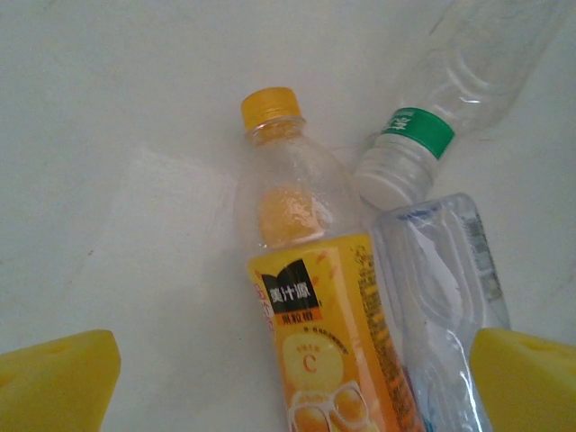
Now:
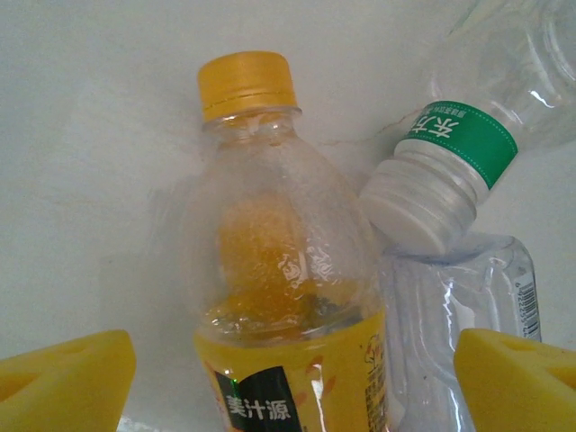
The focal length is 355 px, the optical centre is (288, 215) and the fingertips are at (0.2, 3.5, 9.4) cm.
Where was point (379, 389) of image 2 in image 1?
[370, 285]
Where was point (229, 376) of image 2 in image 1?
[271, 273]
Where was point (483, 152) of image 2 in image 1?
[430, 136]
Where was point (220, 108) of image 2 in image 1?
[256, 121]
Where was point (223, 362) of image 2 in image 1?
[266, 265]
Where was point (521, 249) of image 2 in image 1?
[464, 196]
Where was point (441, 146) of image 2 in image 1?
[402, 135]
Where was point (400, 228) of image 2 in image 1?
[381, 191]
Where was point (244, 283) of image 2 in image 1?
[276, 218]
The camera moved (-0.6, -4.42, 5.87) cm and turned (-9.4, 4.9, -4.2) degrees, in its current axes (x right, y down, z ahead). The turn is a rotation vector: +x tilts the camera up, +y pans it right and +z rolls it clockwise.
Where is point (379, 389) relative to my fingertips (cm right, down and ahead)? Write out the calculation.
Match in image 1: (370, 285)
Lens distortion: small
Corrected for the turn = (370, 285) rotated by (9.4, -4.9, 4.2) degrees = (334, 230)
Parallax in y = 230 - 389 = -159 px
Pixels from centre = 230 - 215 = 15 px
Depth = (focal length * move down - pixels from centre * move ahead) / parallax = (355 * (-4.42) - 15 * 5.87) / (-159) = (-1569.1 - 88.05) / (-159) = -1657.15 / (-159) = 10.4 cm
Right of the camera = (x - centre x) * depth / focal length = (379 - 288) * 10.4 / 355 = 2.7 cm
Down from the camera = (y - centre y) * depth / focal length = (389 - 215) * 10.4 / 355 = 5.1 cm
From the fingertips = (right, down, depth) - fingertips = (2.7, 5.1, 10.4) - (0.2, 3.5, 9.4) = (2.5, 1.6, 1.0) cm
Would the fingertips close on that exact spot? no
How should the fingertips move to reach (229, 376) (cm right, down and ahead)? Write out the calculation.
Match in image 1: (271, 273)
Lens distortion: small
Corrected for the turn = (271, 273) rotated by (9.4, -4.9, 4.2) degrees = (239, 212)
Parallax in y = 212 - 376 = -164 px
Pixels from centre = 212 - 215 = -3 px
Depth = (focal length * move down - pixels from centre * move ahead) / parallax = (355 * (-4.42) - (-3) * 5.87) / (-164) = (-1569.1 - (-17.61)) / (-164) = -1551.49 / (-164) = 9.5 cm
Right of the camera = (x - centre x) * depth / focal length = (229 - 288) * 9.5 / 355 = -1.6 cm
Down from the camera = (y - centre y) * depth / focal length = (376 - 215) * 9.5 / 355 = 4.3 cm
From the fingertips = (right, down, depth) - fingertips = (-1.6, 4.3, 9.5) - (0.2, 3.5, 9.4) = (-1.8, 0.8, 0.1) cm
Would the fingertips close on that exact spot? yes
